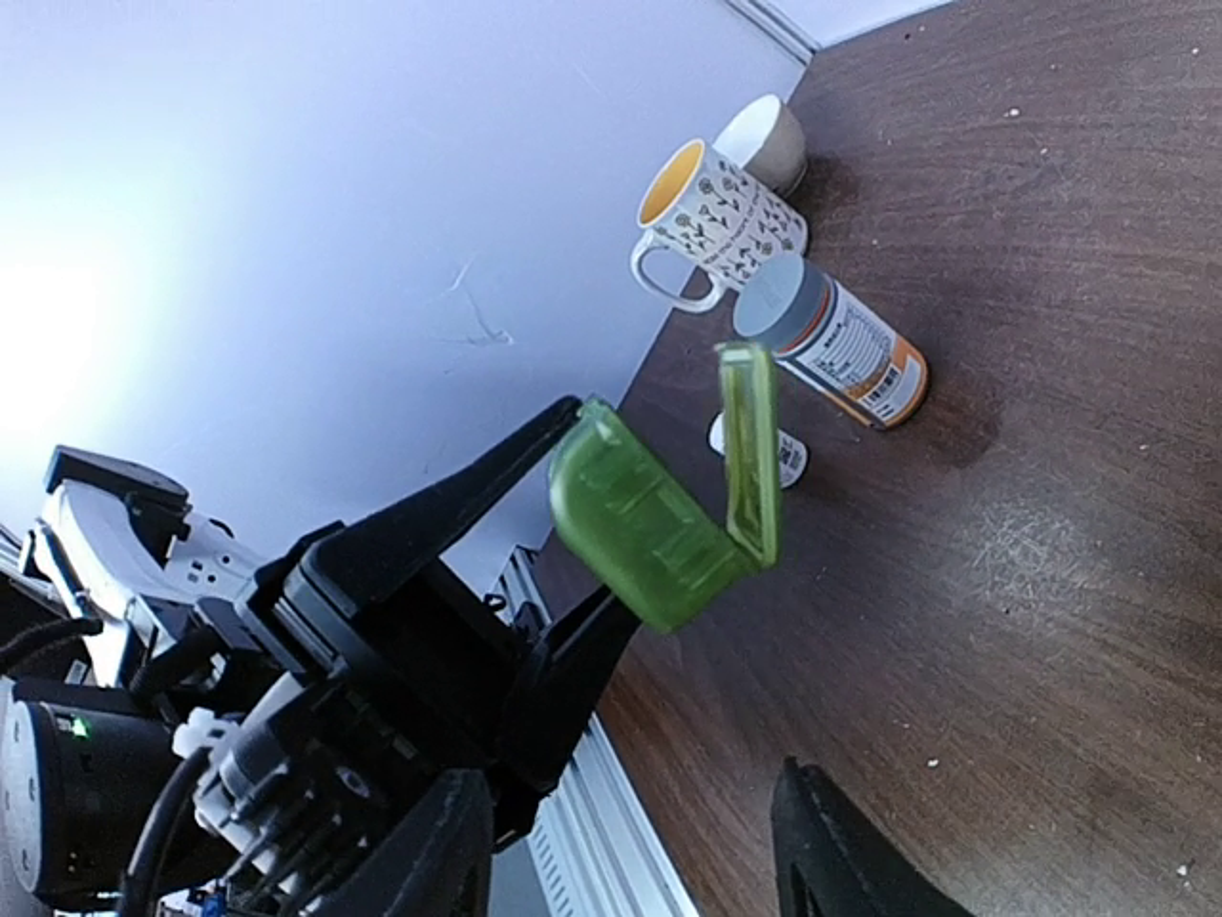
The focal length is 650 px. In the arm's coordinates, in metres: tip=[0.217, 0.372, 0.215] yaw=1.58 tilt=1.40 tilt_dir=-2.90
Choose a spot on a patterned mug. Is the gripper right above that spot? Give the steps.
Patterned mug: pixel (707, 211)
Where the gripper would land: (1067, 846)
Offset right in the image ≈ -0.008 m
Offset up in the image ≈ 0.435 m
Image right, in the arm's axes = (cos(yaw), sin(yaw)) = (cos(1.58), sin(1.58)) = (-0.009, 1.000)
Image up, in the arm's axes = (-sin(yaw), cos(yaw)) = (-1.000, -0.009)
Move = offset right × image right + offset up × image up = -0.008 × (-0.009, 1.000) + 0.435 × (-1.000, -0.009) = (-0.435, -0.012) m
Target = tip + move = (0.217, 0.372) + (-0.435, -0.012) = (-0.218, 0.360) m
Distance to move = √((-0.435)² + (-0.012)²) = 0.435 m
Lined up (within 0.02 m)? 0.435 ≥ 0.02, so no
